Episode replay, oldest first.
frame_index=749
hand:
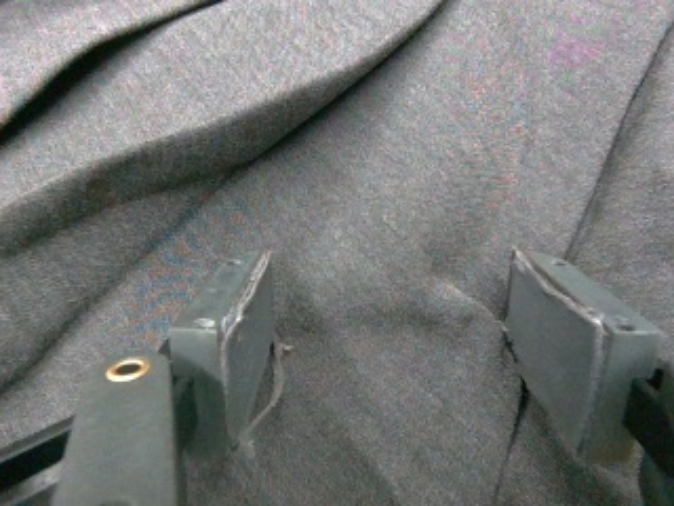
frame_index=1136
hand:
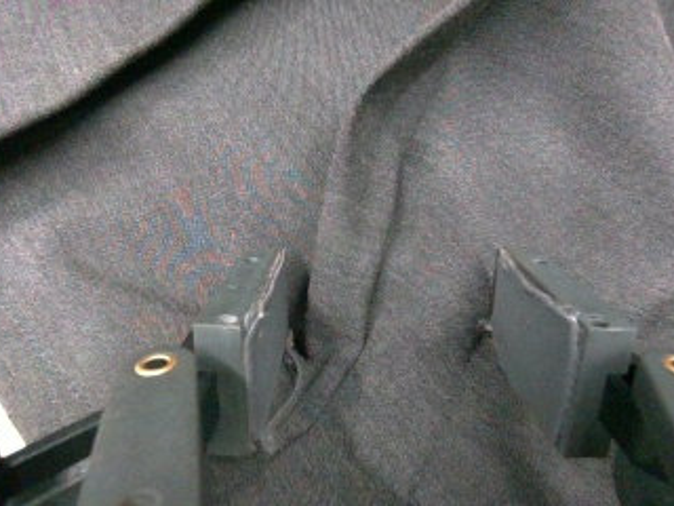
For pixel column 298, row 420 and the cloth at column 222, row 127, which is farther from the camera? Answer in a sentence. I think the cloth at column 222, row 127.
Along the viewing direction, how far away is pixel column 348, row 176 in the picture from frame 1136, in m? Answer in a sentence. It's 0.122 meters away.
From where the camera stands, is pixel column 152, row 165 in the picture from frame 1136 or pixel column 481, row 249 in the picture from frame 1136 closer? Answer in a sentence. Pixel column 481, row 249 in the picture from frame 1136 is in front.
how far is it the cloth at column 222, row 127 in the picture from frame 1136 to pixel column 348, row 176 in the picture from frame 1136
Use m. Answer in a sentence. That's roughly 0.048 meters.
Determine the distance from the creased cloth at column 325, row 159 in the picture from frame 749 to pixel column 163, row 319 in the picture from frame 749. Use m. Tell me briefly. About 0.062 meters.
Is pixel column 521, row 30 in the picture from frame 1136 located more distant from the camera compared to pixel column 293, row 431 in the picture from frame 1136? yes
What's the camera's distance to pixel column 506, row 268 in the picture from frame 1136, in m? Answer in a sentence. Pixel column 506, row 268 in the picture from frame 1136 sits about 0.093 meters away.
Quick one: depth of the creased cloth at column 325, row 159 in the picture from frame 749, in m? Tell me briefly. About 0.133 meters from the camera.
